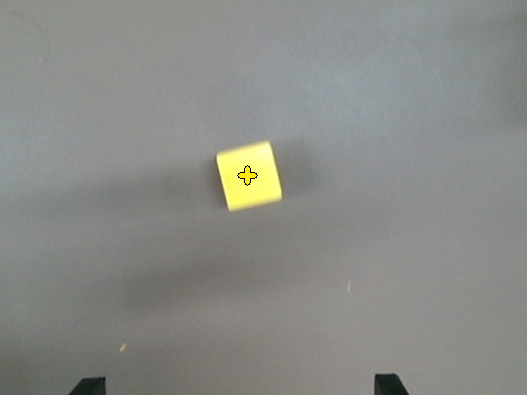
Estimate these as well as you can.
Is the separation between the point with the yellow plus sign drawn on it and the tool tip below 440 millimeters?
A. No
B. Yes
B

